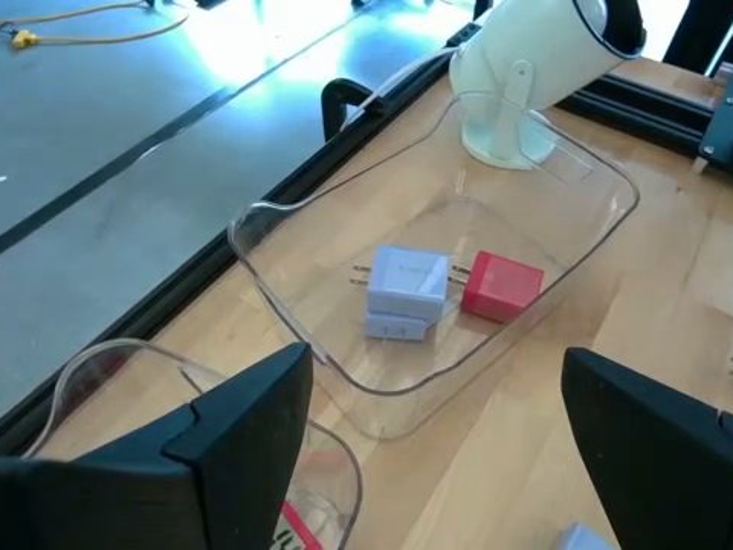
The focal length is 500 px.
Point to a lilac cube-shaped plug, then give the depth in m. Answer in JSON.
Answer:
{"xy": [408, 291], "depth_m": 0.353}

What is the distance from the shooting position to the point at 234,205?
5.568ft

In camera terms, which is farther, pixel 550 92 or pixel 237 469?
pixel 550 92

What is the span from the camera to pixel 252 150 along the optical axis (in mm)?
1876

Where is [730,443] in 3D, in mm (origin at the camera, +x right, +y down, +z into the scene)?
(47, 22, 61)

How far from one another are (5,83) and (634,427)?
274.5 centimetres

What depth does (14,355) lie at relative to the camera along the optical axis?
4.486 feet

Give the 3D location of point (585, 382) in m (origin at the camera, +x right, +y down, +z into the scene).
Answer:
(0.042, 0.021, 0.093)

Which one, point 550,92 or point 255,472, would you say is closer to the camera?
point 255,472

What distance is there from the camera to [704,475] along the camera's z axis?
0.203ft

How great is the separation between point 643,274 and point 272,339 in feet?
1.065

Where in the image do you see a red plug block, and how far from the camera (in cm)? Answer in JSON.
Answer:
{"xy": [503, 286], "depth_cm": 38.2}

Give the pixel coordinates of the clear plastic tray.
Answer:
(578, 182)

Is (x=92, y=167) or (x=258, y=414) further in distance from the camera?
(x=92, y=167)

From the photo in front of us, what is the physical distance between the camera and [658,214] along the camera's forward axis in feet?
1.537

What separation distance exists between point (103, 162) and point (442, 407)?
187.0 cm

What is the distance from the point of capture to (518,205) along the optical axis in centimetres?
47.8

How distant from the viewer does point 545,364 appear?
37.3 centimetres

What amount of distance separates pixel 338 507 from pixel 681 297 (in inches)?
13.02

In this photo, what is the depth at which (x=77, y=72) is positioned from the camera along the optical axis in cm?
221.0
